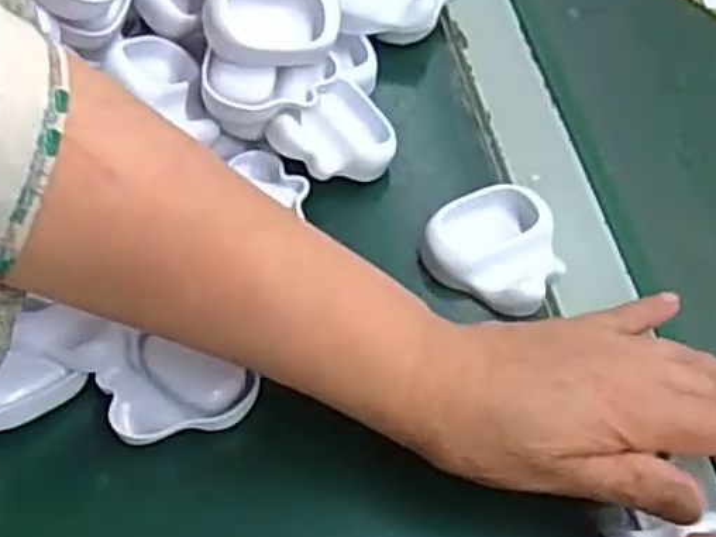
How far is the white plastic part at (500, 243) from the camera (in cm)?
40.4
